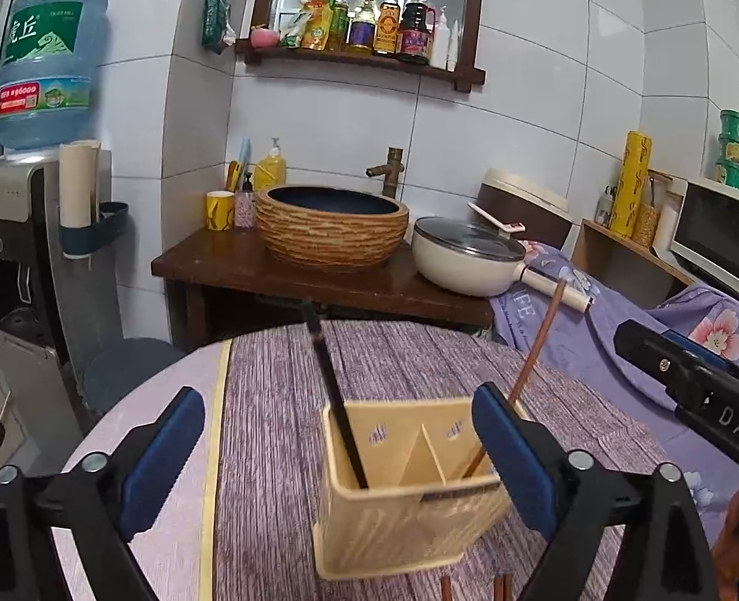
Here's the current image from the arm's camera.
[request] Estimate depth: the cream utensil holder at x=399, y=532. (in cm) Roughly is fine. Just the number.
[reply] 19
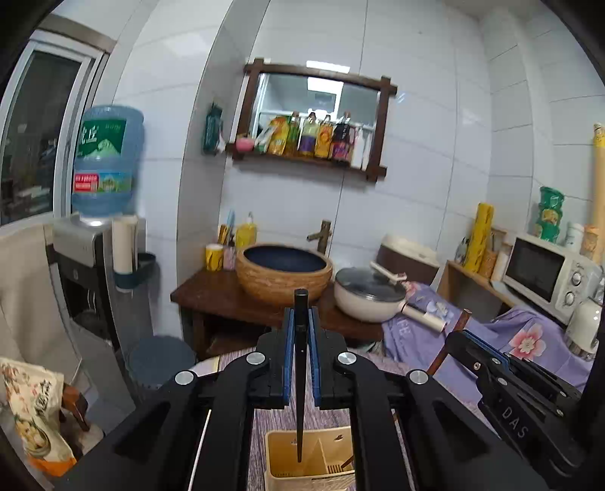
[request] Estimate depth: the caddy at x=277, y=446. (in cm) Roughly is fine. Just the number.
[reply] 22
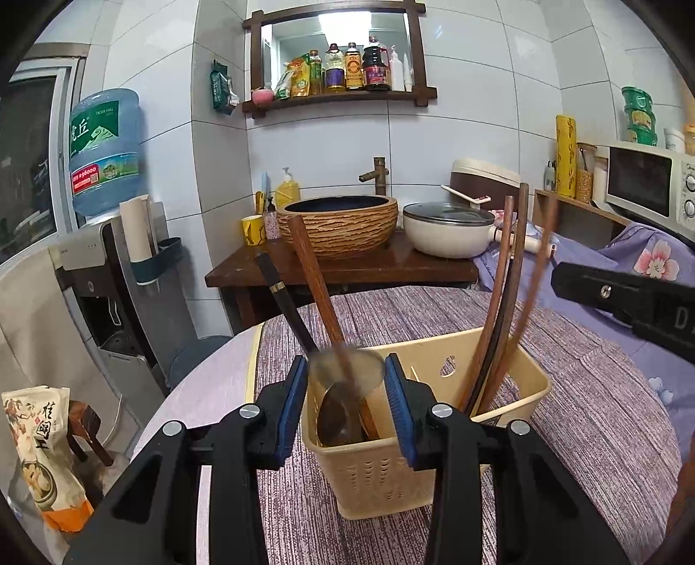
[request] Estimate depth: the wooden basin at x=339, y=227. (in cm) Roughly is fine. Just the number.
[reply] 67
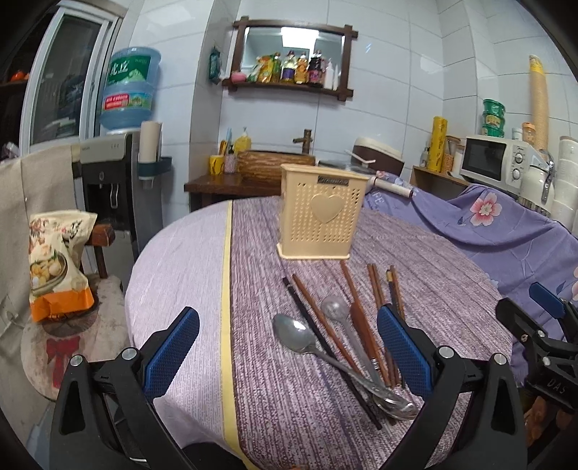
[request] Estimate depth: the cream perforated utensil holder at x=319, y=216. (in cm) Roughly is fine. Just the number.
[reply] 36
